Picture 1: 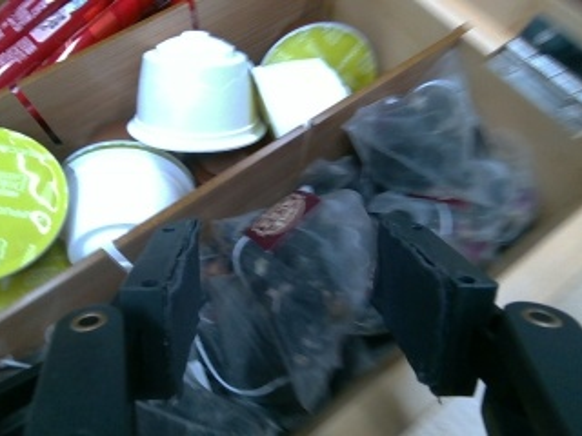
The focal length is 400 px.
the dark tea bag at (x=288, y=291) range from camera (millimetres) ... 114
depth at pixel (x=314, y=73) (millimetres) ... 149
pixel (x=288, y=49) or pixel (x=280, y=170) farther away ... pixel (x=288, y=49)
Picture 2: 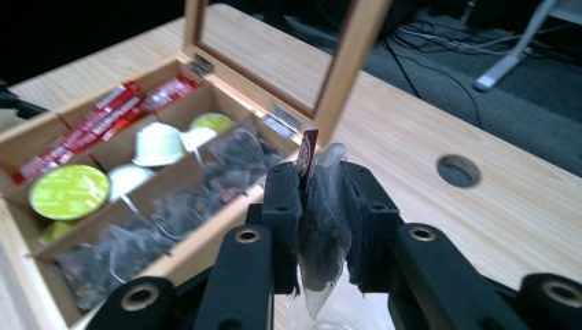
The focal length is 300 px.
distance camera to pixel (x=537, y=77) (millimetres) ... 1524
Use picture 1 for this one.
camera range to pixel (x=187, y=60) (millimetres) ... 130
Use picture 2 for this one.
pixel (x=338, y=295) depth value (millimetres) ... 260
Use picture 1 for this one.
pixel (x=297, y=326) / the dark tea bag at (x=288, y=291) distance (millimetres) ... 10
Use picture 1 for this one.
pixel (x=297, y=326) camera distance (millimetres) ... 111
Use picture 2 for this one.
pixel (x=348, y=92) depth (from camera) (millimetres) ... 248
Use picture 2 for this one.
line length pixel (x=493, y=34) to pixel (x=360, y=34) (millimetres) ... 2052
